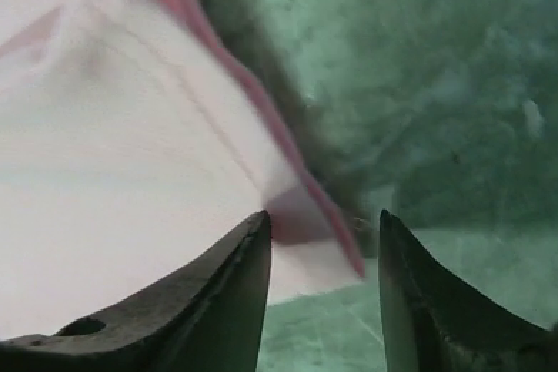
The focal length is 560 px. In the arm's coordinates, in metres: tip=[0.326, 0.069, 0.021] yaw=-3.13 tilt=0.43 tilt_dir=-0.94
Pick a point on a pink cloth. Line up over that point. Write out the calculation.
Pink cloth: at (72, 133)
Going straight down, the gripper lands at: (327, 218)
Gap right in the picture ≈ -0.078 m
Gap up in the picture ≈ 0.016 m
Picture right, in the arm's axes = (cos(yaw), sin(yaw)) = (cos(-3.13), sin(-3.13)) = (-1.000, -0.012)
Picture up, in the arm's axes = (-sin(yaw), cos(yaw)) = (0.012, -1.000)
Move = gap right × picture right + gap up × picture up = -0.078 × (-1.000, -0.012) + 0.016 × (0.012, -1.000) = (0.078, -0.015) m
New position = tip + move = (0.326, 0.069) + (0.078, -0.015) = (0.404, 0.054) m
Distance to move = √(0.078² + (-0.015)²) = 0.079 m
Lined up before the move (within 0.02 m)? 0.079 ≥ 0.02, so no
